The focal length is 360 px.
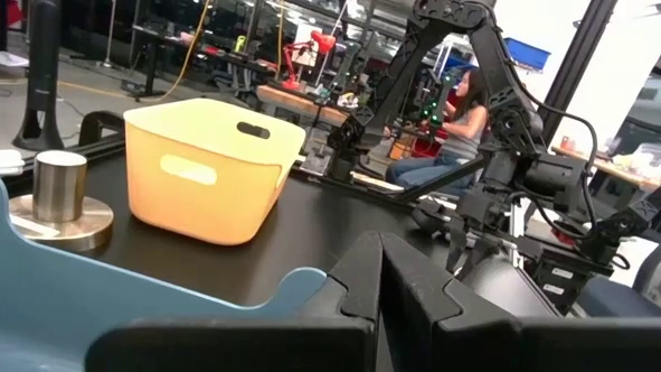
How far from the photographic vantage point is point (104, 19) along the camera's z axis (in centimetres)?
466.2

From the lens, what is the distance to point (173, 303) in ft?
0.869

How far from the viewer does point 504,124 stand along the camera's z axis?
0.517 m

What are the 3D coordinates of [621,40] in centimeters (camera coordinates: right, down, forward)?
(313.2, -156.0, 375.2)

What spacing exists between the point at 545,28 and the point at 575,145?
1.314 metres

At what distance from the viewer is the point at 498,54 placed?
0.530 meters

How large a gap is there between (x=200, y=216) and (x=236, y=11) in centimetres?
448.1

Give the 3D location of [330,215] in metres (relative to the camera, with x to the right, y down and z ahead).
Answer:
(0.001, 0.060, 0.730)

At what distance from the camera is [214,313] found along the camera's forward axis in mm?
261

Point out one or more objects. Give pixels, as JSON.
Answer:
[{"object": "table", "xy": [346, 236]}]

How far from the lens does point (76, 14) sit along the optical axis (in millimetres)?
4696

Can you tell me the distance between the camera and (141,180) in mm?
463

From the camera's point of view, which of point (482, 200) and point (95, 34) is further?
point (95, 34)

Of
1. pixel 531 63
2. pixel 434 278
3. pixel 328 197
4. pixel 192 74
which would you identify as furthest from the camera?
pixel 192 74

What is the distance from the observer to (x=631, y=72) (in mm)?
3790

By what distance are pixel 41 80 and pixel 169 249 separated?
143.20 inches

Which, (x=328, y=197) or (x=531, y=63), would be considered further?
(x=531, y=63)

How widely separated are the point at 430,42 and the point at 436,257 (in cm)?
40.1
